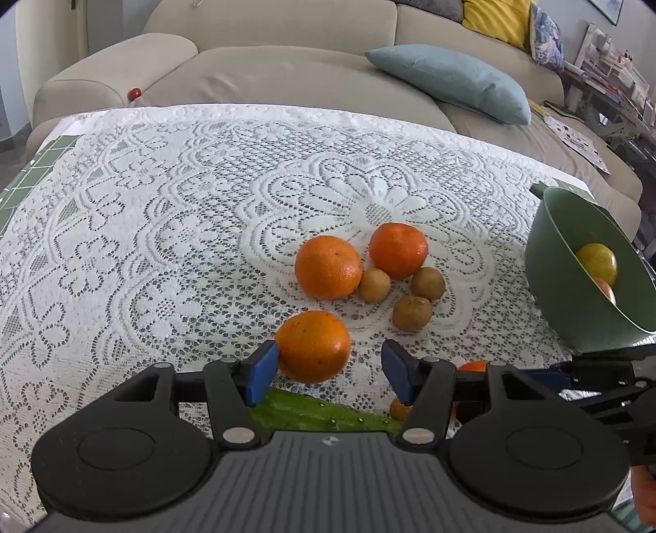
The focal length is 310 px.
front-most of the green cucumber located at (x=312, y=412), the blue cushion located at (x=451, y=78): green cucumber
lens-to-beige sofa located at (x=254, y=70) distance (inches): 22.2
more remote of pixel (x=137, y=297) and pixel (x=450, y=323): pixel (x=450, y=323)
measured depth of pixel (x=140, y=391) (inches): 2.9
